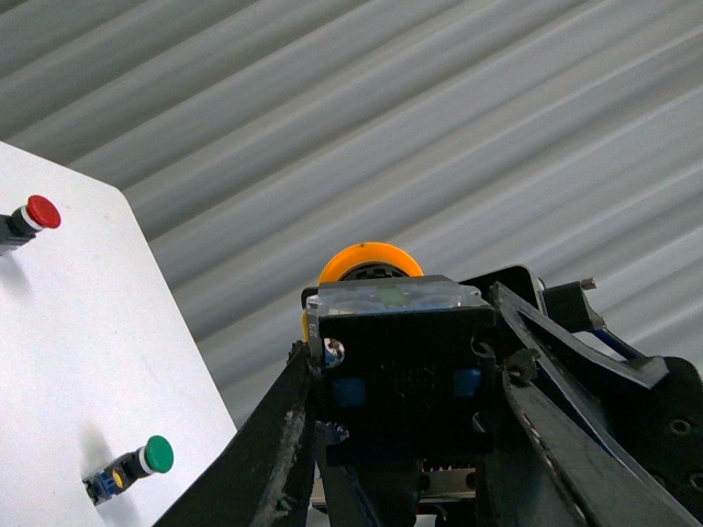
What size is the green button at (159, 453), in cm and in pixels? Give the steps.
True size ≈ 3.1 cm
Edges: (159, 436), (159, 471)
Size in the image = 471 − 436 = 35 px
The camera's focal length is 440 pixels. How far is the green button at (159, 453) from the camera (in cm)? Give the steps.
Distance from the camera = focal length × true size / size in the image = 440 × 3.1 / 35 = 39.0 cm
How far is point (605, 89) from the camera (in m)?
0.97
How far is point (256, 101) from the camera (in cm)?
96.6
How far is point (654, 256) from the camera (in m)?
0.94
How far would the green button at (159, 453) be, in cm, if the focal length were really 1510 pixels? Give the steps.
Distance from the camera = focal length × true size / size in the image = 1510 × 3.1 / 35 = 133.7 cm
